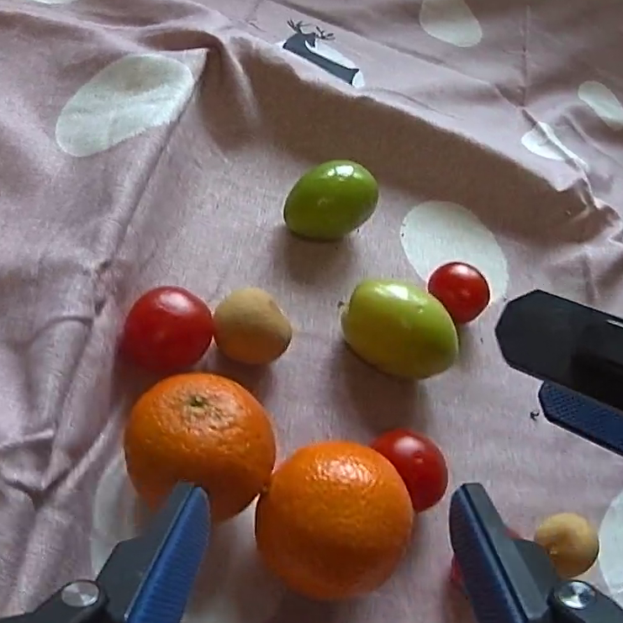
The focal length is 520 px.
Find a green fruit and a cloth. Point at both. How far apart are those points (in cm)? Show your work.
Green fruit: pixel (393, 324), depth ≈ 18.3 cm
Cloth: pixel (81, 104), depth ≈ 19.6 cm
Difference across the image ≈ 17.4 cm
Depth difference = 19.6 - 18.3 = 1.3 cm
Straight-line distance = sqrt(difference across the image^2 + depth difference^2) = sqrt(17.4^2 + 1.3^2) = 17.4 cm
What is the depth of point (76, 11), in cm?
24.2
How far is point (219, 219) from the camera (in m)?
0.211
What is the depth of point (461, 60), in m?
0.388
